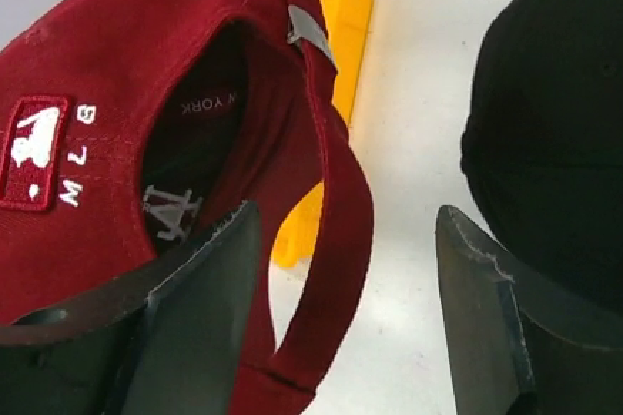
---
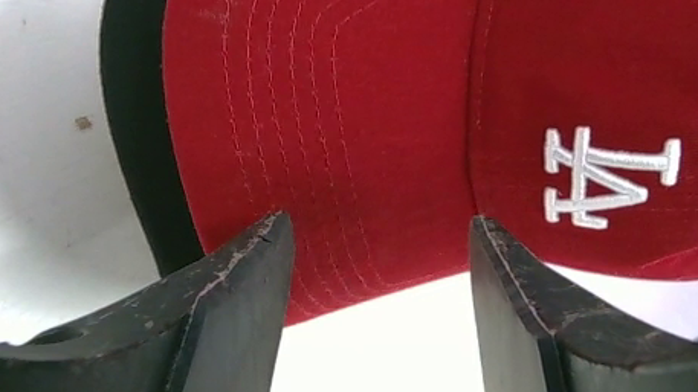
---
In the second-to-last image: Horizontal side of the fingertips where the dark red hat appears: left
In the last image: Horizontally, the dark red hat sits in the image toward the right.
